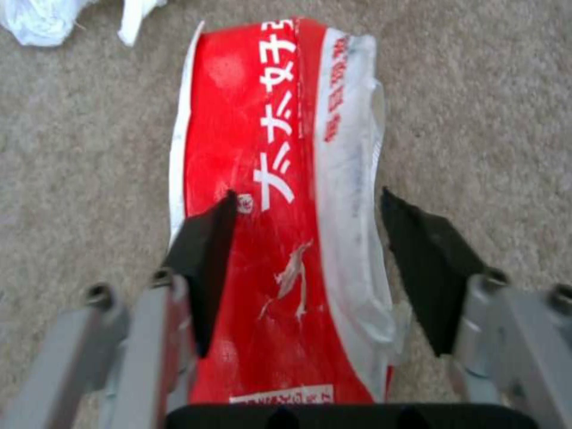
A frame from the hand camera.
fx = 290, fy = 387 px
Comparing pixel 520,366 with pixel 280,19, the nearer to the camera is pixel 520,366.
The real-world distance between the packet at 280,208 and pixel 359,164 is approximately 3.4 cm.
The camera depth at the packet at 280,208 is 12.0 cm.
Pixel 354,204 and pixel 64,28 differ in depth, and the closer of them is pixel 354,204.
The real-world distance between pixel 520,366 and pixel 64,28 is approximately 22.1 cm.
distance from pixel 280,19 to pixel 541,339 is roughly 16.7 cm
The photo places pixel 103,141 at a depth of 14.9 cm.
